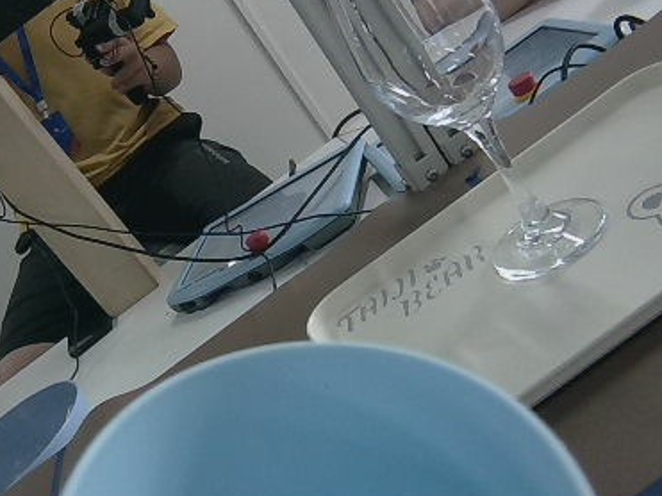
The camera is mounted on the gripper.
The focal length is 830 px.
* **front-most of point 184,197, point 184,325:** point 184,325
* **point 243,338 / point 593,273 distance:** 29.3 cm
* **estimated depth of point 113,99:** 165.5 cm
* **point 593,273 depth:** 44.5 cm
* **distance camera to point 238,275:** 102.5 cm
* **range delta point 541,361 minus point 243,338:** -23.7 cm
